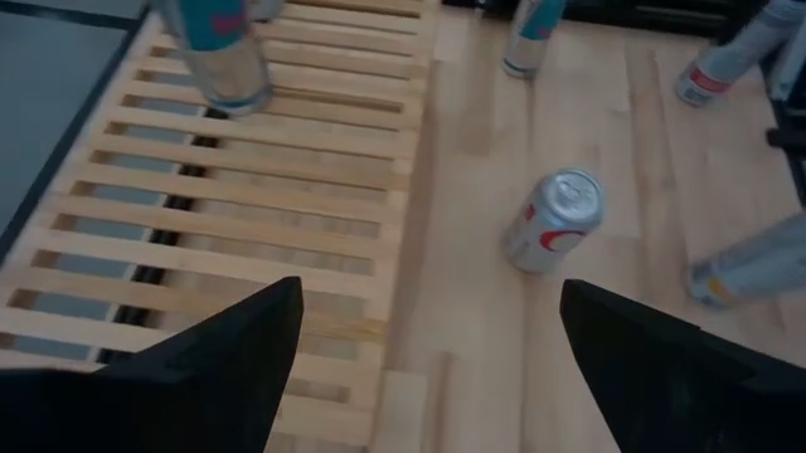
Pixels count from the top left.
Query: How much more forward travel do the fingers need to be level with the slim blue-and-silver can seen at [208, 24] (inches)?
Result: 6.8in
Query: Determine if the end effector, advanced 4in along its pointing direction, would still be short of the silver-and-red can seen at [561, 213].
Result: yes
Query: For the next grasp on the slim blue-and-silver can seen at [208, 24], shift left or shift right?
Result: left
Query: Do you need to move left to be aligned with the silver-and-red can seen at [561, 213]?
Result: no
